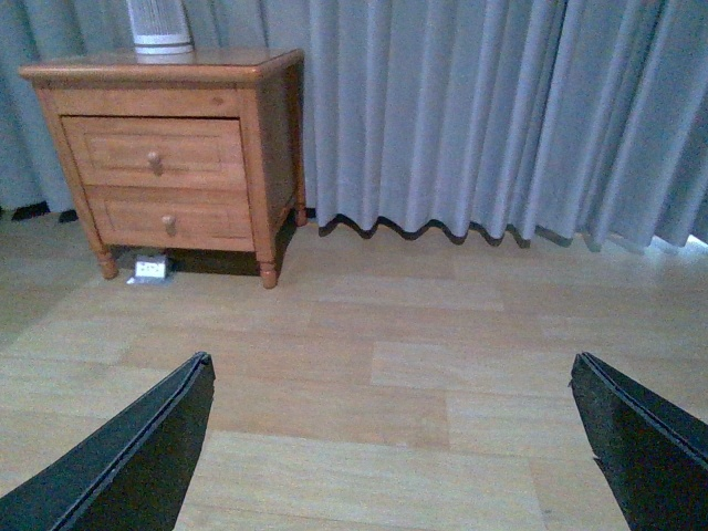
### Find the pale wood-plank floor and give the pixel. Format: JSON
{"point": [443, 333]}

